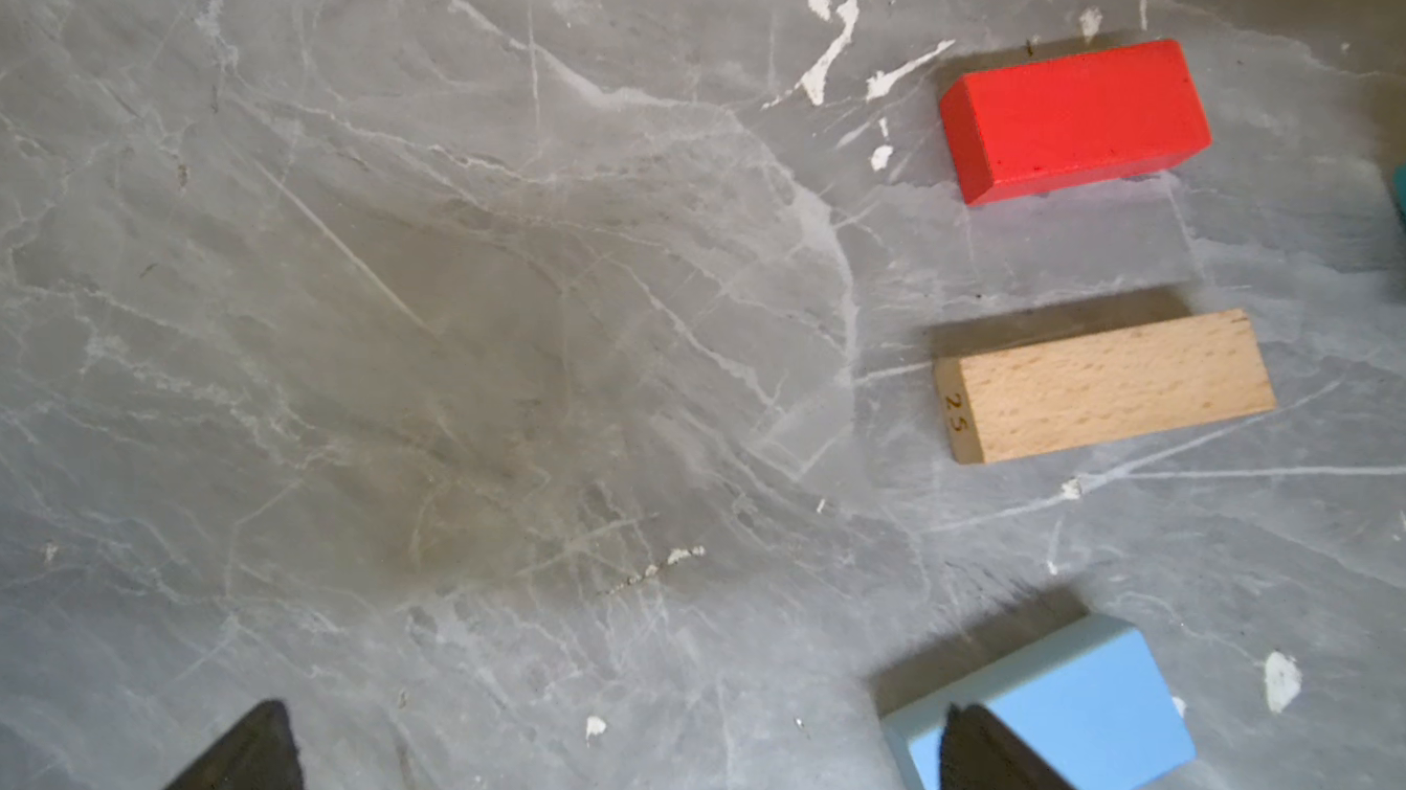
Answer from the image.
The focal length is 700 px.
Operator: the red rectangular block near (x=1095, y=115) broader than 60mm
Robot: No
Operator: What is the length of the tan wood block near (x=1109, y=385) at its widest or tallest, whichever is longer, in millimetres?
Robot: About 76mm
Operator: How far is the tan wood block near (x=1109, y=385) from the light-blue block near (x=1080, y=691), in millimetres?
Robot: About 66mm
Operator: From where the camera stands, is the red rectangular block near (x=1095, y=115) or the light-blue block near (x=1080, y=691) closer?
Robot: The light-blue block
